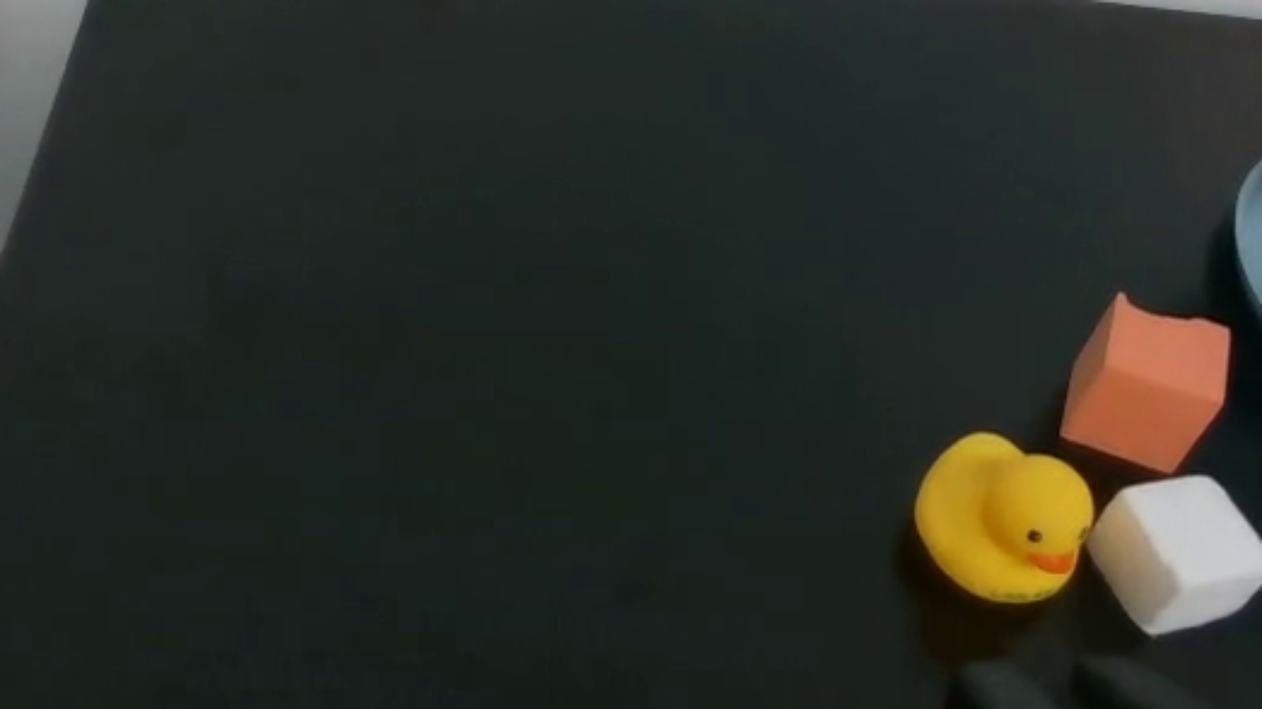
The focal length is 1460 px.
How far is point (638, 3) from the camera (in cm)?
62.9
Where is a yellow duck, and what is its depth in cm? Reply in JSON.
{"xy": [1002, 514], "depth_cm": 42.7}
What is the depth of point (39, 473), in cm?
43.3
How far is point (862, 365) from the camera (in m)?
0.50
